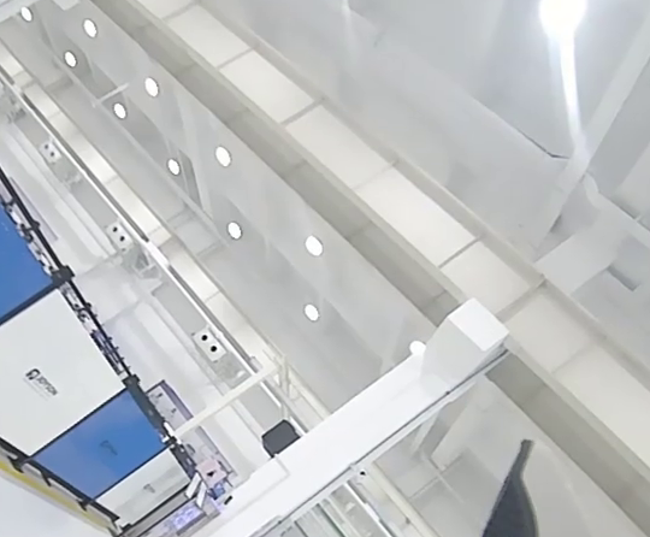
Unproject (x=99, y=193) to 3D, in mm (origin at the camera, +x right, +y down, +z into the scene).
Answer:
(-3136, -1093, 8150)

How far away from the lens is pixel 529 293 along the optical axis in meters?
5.98

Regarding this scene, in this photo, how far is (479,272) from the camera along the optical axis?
605.3 centimetres

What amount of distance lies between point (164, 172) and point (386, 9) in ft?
13.78

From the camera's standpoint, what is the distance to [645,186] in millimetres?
4836

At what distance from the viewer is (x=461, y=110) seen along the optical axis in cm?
584.8

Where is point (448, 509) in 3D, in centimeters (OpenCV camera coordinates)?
(176.2, 330.0, 779.9)

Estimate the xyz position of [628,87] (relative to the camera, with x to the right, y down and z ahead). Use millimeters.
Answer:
(2056, -1203, 4617)

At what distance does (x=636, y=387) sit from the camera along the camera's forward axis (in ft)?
18.27

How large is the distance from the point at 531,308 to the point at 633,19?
245.4 cm

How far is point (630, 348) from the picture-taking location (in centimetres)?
554.3

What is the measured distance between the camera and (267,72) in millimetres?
7264

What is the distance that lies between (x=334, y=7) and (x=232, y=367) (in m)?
4.28

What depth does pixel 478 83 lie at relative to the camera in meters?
5.62

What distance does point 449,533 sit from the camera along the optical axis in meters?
7.61
